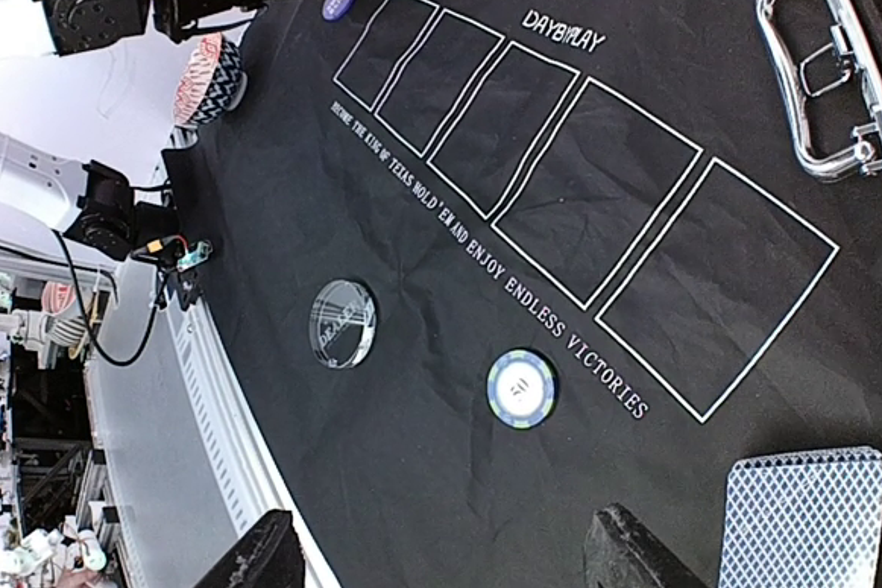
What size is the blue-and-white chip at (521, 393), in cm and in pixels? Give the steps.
Physical size ≈ 4.0 cm
Opposite edges: (521, 350), (521, 427)
Apparent size = 427 - 350 = 77 px
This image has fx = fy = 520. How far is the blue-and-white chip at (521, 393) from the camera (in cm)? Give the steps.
Depth = focal length × physical size / apparent size = 520 × 4.0 / 77 = 27.0 cm
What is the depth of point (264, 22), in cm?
54.6
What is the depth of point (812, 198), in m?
0.178
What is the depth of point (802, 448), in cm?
16.5
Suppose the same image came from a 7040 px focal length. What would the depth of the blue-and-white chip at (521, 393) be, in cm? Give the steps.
Depth = focal length × physical size / apparent size = 7040 × 4.0 / 77 = 365.7 cm
